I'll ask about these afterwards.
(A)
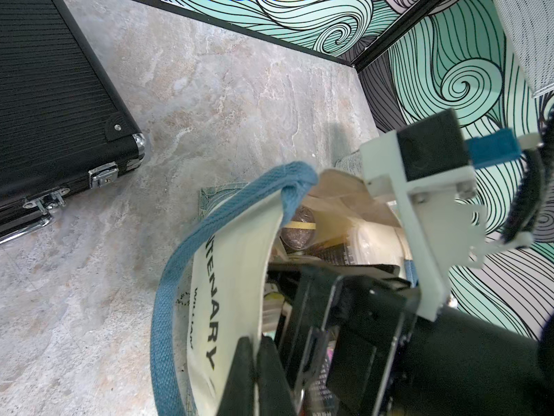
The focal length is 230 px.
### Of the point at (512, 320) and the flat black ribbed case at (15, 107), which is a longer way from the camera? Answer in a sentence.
The point at (512, 320) is farther.

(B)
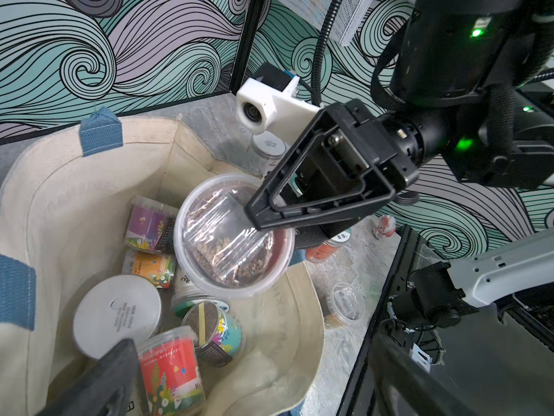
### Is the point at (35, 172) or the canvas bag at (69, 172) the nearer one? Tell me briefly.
The point at (35, 172), it seems.

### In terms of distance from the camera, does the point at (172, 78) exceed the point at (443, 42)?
yes

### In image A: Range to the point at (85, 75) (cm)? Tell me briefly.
About 22.0 cm.

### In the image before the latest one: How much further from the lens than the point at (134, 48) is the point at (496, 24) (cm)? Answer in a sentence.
My estimate is 23.4 cm.

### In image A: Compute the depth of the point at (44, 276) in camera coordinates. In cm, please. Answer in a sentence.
The point at (44, 276) sits about 20.4 cm away.

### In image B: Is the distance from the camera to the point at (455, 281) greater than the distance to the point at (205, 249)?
yes

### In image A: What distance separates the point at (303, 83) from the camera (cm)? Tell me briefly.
Estimated at 56.3 cm.

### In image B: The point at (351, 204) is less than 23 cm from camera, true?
yes

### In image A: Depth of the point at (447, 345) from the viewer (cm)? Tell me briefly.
Depth: 10.5 cm.

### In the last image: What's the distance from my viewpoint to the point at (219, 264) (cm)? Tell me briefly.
Around 14.9 cm.

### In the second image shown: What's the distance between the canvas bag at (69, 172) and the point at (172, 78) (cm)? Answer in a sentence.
That's roughly 55.0 cm.

